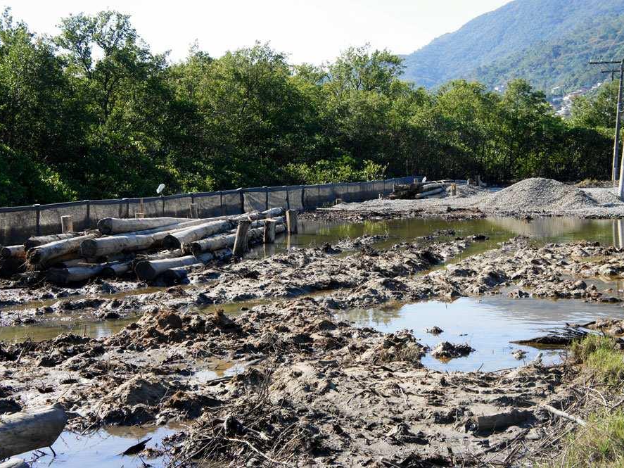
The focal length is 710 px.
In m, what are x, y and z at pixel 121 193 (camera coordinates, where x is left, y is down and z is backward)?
(8.47, -1.78, -31.51)

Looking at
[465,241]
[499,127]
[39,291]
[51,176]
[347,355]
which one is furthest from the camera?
[499,127]

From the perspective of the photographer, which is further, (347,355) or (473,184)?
(473,184)

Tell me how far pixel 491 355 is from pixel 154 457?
4.90m

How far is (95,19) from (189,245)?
2376 cm

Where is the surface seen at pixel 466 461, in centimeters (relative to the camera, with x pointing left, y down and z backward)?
(-125, 185, -578)

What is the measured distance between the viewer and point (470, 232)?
25.6m

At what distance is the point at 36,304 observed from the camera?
13529 mm

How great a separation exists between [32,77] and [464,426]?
92.9 feet

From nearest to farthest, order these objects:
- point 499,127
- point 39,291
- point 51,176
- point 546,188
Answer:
1. point 39,291
2. point 51,176
3. point 546,188
4. point 499,127

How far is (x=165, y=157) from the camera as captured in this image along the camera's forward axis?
3851 centimetres

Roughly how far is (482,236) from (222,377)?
53.6ft

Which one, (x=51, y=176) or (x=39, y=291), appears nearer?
(x=39, y=291)

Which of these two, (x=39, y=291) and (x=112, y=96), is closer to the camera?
(x=39, y=291)

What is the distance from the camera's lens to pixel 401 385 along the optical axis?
25.2 ft

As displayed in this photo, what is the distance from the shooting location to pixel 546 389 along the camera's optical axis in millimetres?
7391

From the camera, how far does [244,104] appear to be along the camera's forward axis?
1989 inches

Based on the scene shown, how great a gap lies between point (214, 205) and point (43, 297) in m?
13.5

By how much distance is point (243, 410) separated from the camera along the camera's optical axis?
655 cm

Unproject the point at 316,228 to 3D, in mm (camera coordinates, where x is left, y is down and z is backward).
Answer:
(-192, -220, -27767)

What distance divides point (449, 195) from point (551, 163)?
23.1 meters

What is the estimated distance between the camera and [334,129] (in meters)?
56.7

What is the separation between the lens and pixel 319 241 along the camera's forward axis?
2314 centimetres
